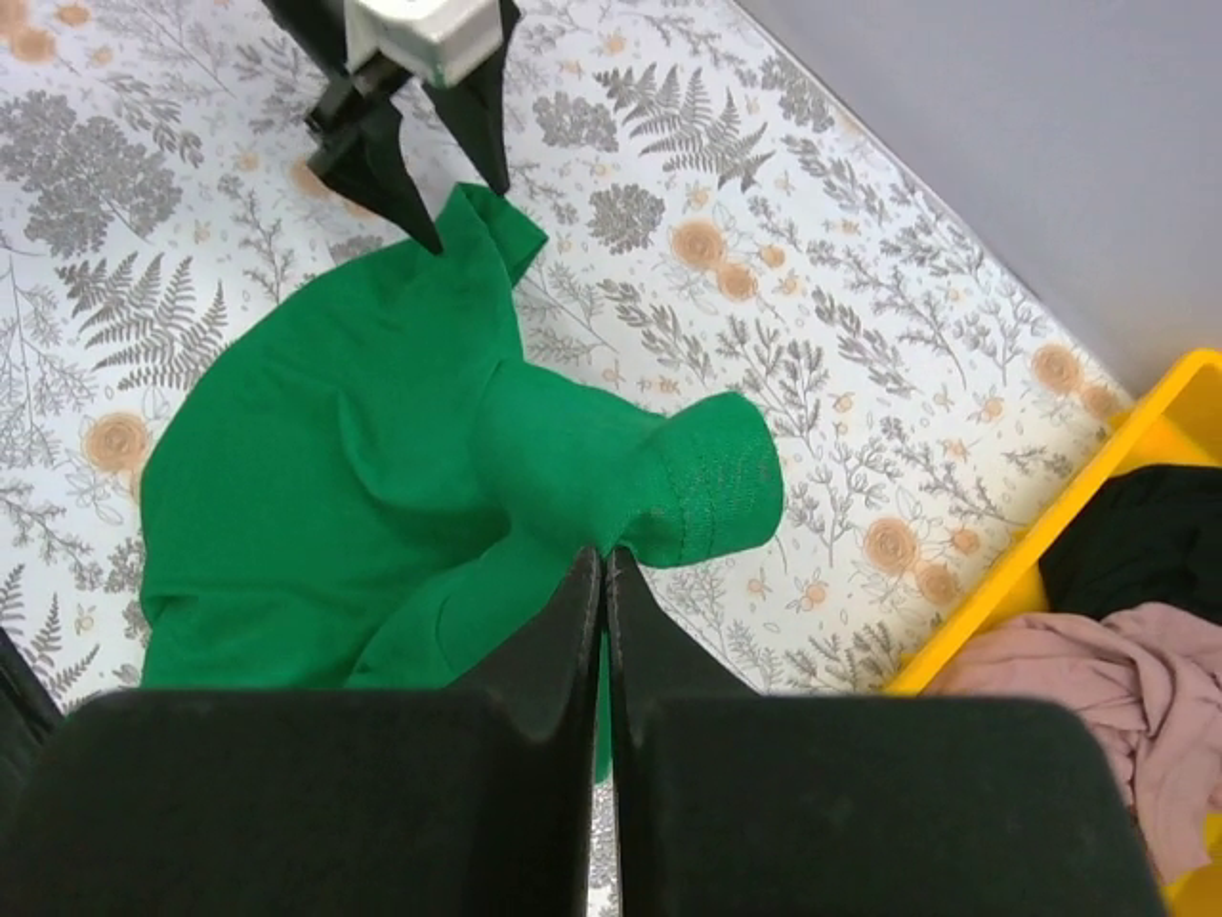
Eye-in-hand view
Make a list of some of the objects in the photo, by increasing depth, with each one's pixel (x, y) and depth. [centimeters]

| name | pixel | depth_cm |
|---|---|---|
| pink cloth | [1146, 681] | 43.7 |
| black cloth | [1152, 533] | 49.2 |
| yellow plastic bin | [1180, 421] | 55.4 |

